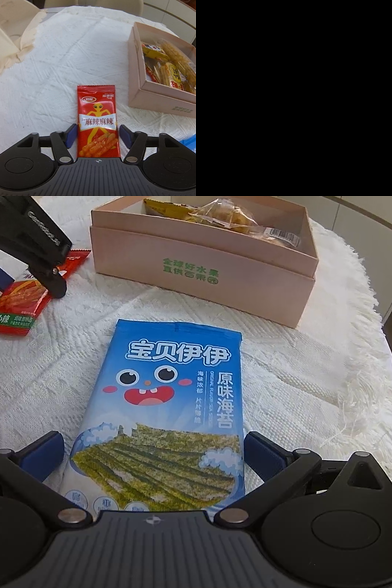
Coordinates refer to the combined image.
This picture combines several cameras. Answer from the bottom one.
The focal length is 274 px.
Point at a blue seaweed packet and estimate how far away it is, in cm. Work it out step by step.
Location: (164, 412)
Endpoints: (84, 416), (242, 414)
Size in the image = sqrt((242 - 84)**2 + (416 - 414)**2) = 158 px
Actual size ~ 8.3 cm
Distance from the camera = focal length * actual size / size in the image = 274 * 8.3 / 158 = 14.4 cm
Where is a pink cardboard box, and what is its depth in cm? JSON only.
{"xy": [197, 269], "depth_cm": 20.3}
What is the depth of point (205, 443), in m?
0.127
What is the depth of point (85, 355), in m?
0.180
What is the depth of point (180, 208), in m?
0.266
